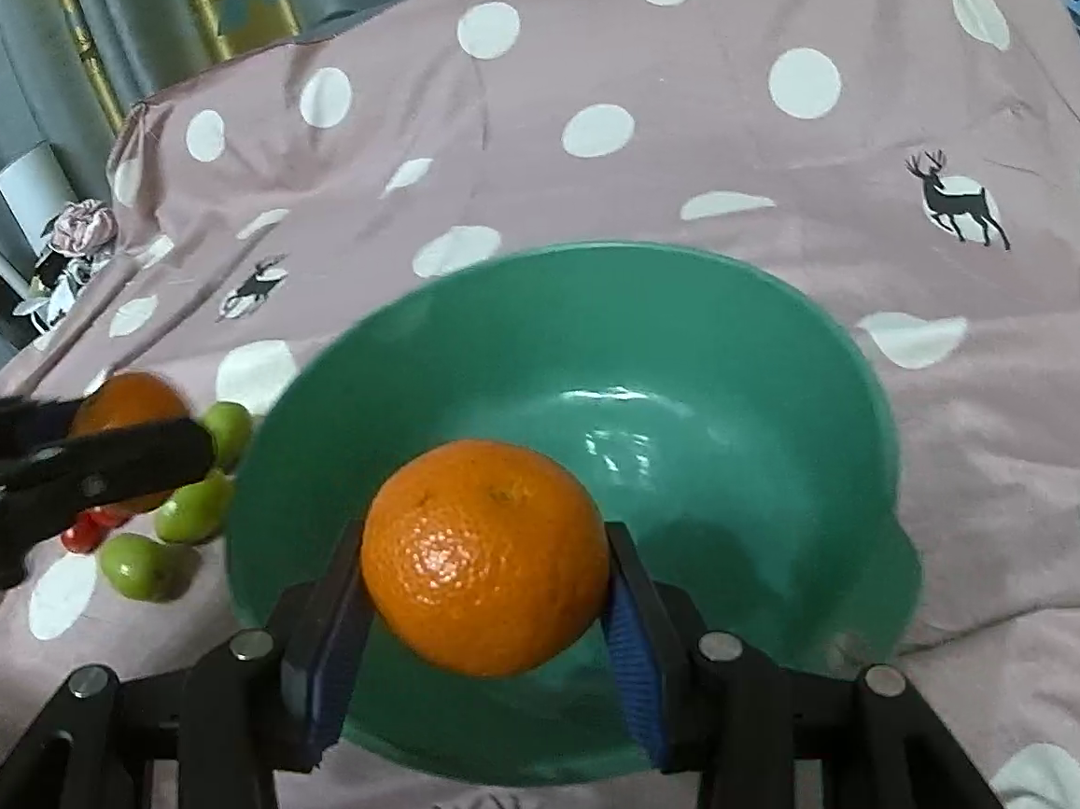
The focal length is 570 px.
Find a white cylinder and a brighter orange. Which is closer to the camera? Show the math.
White cylinder: at (34, 185), depth ≈ 94.0 cm
Brighter orange: at (485, 547), depth ≈ 9.5 cm
Compare the depths: 9.5 < 94.0
Closer: brighter orange
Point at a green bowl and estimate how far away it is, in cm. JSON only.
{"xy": [719, 416], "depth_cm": 22.7}
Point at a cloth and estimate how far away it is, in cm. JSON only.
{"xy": [693, 88], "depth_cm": 45.4}
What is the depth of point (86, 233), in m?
0.728
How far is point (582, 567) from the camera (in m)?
0.098
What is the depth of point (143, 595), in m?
0.236
